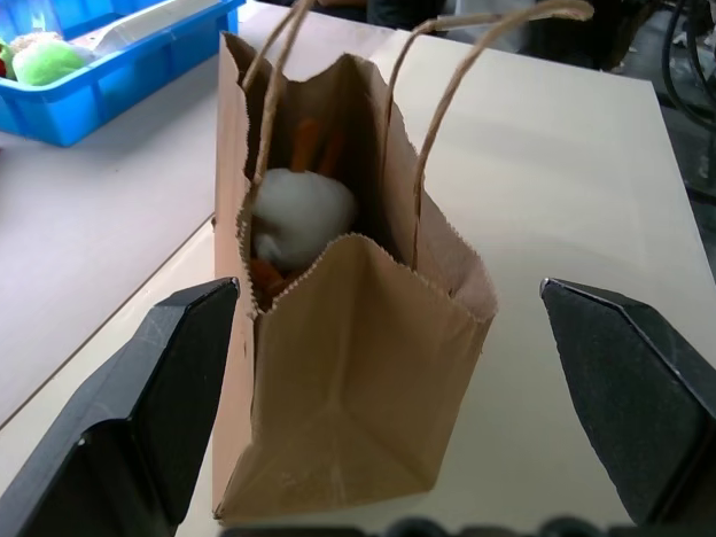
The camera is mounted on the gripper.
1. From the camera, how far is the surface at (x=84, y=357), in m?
Approximately 0.254 meters.
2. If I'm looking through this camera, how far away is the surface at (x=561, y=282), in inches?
Its depth is about 3.9 inches.
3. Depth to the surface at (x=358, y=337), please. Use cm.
The depth is 15.0 centimeters.
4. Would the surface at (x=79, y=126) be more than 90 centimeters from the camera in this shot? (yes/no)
No
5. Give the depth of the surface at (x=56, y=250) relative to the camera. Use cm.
Approximately 31.1 centimeters.
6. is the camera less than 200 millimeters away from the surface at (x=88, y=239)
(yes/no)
No
